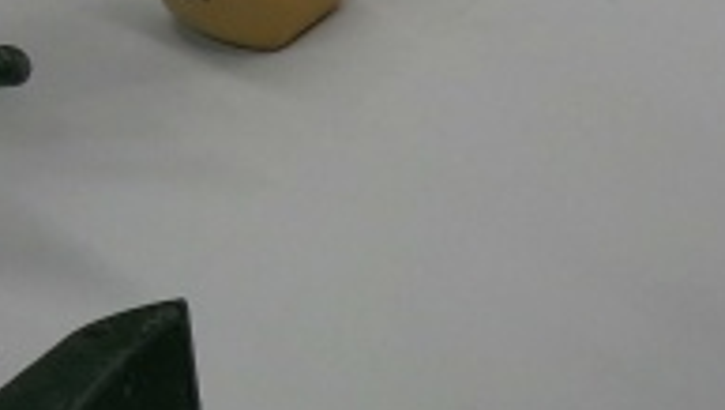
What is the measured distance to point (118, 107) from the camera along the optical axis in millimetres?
356

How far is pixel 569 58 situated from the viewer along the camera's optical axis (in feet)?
1.102

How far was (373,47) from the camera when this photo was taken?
1.190ft

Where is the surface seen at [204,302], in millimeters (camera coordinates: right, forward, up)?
(-49, 267, -31)

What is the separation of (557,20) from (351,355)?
0.632ft

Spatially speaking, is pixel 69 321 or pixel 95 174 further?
pixel 95 174

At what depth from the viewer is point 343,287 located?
0.262 meters

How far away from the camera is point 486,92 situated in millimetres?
327

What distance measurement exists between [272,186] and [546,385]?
0.428 ft

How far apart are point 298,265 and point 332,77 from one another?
107 millimetres

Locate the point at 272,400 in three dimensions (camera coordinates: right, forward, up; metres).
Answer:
(-0.025, 0.235, -0.056)

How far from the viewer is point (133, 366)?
0.265 ft

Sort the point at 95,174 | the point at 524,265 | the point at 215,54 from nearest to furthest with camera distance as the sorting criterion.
the point at 524,265 → the point at 95,174 → the point at 215,54

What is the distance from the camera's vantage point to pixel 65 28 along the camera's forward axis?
0.411 metres

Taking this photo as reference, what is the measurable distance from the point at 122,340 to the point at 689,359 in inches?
7.08

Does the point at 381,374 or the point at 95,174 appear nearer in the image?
the point at 381,374

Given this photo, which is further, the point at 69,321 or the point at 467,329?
the point at 69,321

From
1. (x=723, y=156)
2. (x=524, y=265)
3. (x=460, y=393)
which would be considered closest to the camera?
(x=460, y=393)

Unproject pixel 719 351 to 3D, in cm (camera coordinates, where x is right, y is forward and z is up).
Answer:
(10.2, 21.9, -4.2)

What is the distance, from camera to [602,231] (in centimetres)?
26.1

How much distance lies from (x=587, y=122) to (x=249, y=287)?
138 millimetres

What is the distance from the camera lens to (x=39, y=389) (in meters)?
0.076

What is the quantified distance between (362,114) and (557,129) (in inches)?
3.02
